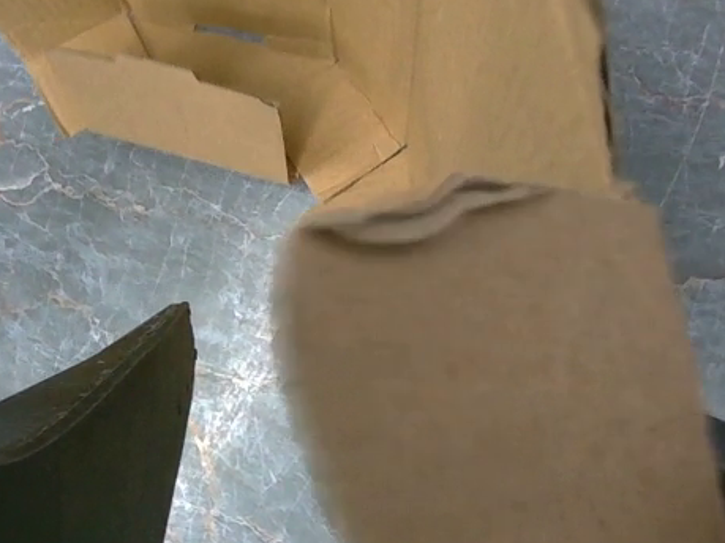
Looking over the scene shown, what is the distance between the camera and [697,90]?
232mm

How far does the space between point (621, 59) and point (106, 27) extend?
0.647 ft

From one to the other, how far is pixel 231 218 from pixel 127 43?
85 millimetres

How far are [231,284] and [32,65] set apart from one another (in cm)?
11.8

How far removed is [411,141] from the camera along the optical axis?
0.24 meters

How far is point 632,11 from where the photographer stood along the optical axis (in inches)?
9.43

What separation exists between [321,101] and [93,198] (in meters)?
0.11

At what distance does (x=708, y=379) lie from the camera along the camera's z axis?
8.75 inches

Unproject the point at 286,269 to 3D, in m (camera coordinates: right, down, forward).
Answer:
(-0.029, -0.001, 0.259)

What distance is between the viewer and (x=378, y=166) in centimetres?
25.5

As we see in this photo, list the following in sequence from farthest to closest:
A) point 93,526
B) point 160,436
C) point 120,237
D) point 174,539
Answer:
point 120,237, point 174,539, point 160,436, point 93,526

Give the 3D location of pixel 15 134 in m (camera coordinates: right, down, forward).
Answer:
(-0.156, -0.061, 0.298)

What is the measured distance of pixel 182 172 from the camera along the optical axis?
275 millimetres

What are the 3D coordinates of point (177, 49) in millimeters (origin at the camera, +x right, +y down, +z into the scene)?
(-77, -92, 276)

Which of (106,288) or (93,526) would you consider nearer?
(93,526)

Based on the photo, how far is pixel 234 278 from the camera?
26.4 centimetres

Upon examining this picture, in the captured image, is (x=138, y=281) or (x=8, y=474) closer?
(x=8, y=474)

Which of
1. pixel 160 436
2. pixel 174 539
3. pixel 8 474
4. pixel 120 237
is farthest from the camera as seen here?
pixel 120 237

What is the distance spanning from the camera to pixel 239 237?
0.27m

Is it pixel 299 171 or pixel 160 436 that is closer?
pixel 160 436

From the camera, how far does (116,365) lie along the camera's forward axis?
0.346 feet

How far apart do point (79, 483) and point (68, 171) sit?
0.765ft

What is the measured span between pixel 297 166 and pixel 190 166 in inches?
1.86
